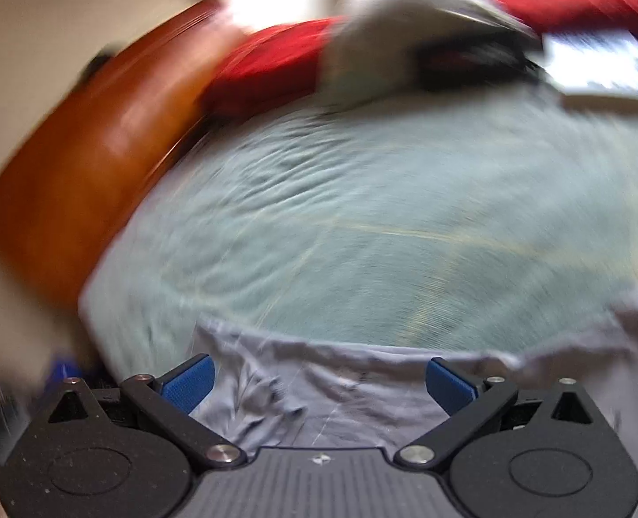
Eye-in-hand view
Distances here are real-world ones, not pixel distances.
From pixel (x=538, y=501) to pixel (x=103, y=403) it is 10.4 cm.
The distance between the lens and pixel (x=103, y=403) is 7.0 cm.
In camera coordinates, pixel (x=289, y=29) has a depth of 97.5 cm.
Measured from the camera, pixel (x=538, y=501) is 3.5 cm away.
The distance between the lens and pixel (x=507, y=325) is 19.5 cm.
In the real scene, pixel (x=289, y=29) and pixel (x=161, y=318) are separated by 106.4 cm, point to point.
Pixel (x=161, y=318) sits 46.4 cm from the camera.
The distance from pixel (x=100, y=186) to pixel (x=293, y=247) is 99.6 cm.
